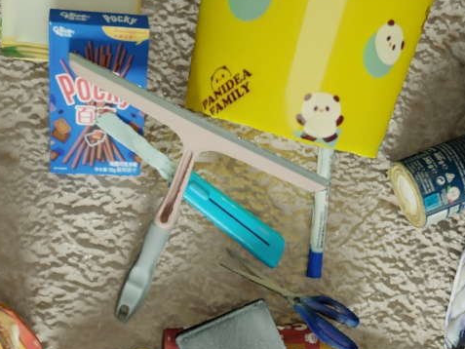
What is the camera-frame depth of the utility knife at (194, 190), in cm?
86.3
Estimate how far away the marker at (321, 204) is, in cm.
92.5
